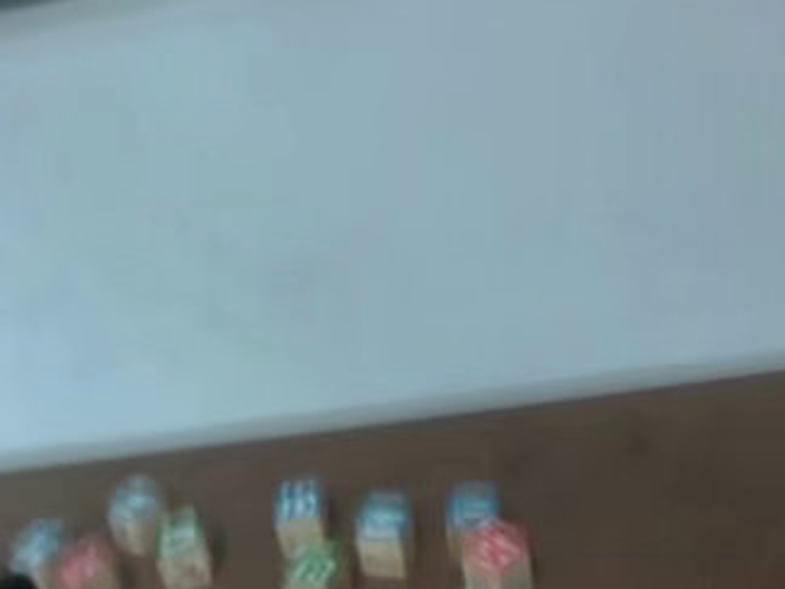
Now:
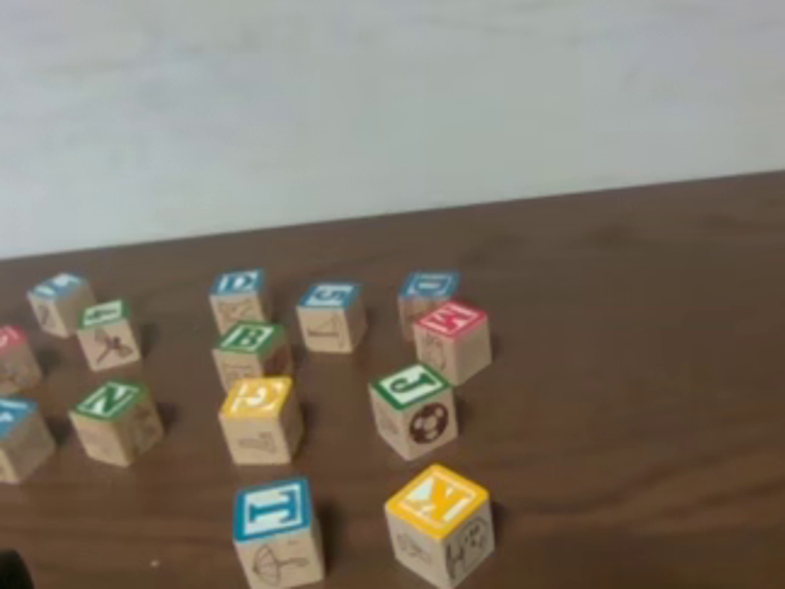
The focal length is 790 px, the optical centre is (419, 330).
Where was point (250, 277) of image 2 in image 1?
[309, 500]
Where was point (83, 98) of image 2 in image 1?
[155, 324]
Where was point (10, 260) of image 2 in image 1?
[85, 464]
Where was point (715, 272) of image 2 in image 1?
[735, 486]
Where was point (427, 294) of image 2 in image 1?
[472, 525]
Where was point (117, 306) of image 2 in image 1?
[190, 529]
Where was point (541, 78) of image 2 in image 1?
[565, 297]
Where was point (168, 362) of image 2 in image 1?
[237, 581]
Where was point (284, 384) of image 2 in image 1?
out of view
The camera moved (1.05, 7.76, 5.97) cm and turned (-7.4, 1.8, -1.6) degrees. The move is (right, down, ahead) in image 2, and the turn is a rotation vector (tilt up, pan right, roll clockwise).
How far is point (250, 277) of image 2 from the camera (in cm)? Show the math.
In image 1: (309, 500)
Lens distortion: small
With the camera's turn undone = (309, 500) rotated by (7.4, -1.8, 1.6) degrees = (283, 393)
Parallax in y = 393 - 277 = 116 px
Pixels from centre = 393 - 330 = 63 px
Depth = (focal length * move down - pixels from centre * move ahead) / parallax = (790 * 7.76 - 63 * 5.97) / 116 = (6130.4 - 376.11) / 116 = 5754.29 / 116 = 49.6 cm
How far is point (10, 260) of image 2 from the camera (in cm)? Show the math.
In image 1: (85, 464)
Lens distortion: small
With the camera's turn undone = (85, 464) rotated by (7.4, -1.8, 1.6) degrees = (58, 352)
Parallax in y = 352 - 260 = 92 px
Pixels from centre = 352 - 330 = 22 px
Depth = (focal length * move down - pixels from centre * move ahead) / parallax = (790 * 7.76 - 22 * 5.97) / 92 = (6130.4 - 131.34) / 92 = 5999.06 / 92 = 65.2 cm
